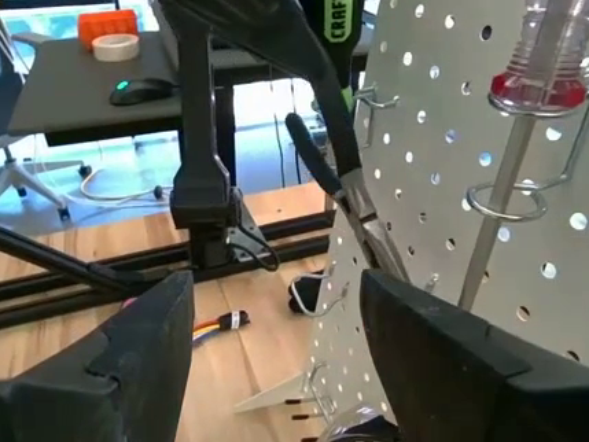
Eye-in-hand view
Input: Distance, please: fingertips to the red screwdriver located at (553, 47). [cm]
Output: 11.0 cm.
